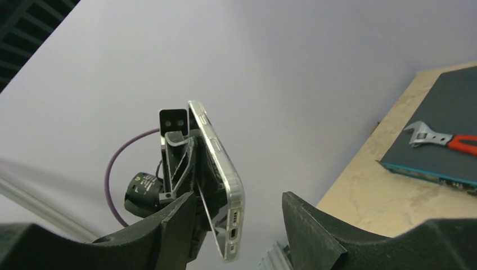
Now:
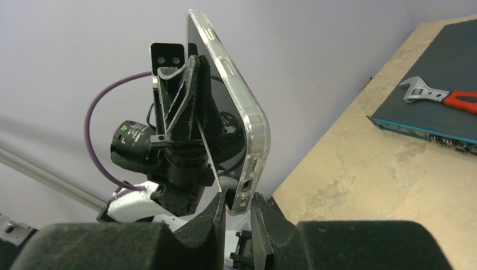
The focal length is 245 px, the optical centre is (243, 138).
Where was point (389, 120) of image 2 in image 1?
[398, 164]
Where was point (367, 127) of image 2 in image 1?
[378, 172]
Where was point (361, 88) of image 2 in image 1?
[370, 133]
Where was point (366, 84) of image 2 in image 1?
[374, 129]
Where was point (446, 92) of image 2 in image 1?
[450, 136]
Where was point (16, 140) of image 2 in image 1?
[47, 191]
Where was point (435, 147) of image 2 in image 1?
[447, 191]
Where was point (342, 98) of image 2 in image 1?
[351, 143]
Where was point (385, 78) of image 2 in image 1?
[391, 122]
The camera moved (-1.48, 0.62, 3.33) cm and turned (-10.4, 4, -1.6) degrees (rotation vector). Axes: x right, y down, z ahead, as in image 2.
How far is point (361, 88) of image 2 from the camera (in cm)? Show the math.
Match in image 1: (370, 133)
Lens distortion: small
With the camera's turn undone = (370, 133) rotated by (10.4, -4, 1.6) degrees = (352, 92)
Shift in x = 352 - 361 = -9 px, too small to triangulate
Estimated depth ≈ 78.7 cm
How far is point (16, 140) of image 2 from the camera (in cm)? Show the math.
Match in image 1: (47, 191)
Lens distortion: small
With the camera's turn undone = (47, 191) rotated by (10.4, -4, 1.6) degrees = (21, 142)
Shift in x = 21 - 16 = 5 px, too small to triangulate
Estimated depth ≈ 64.5 cm
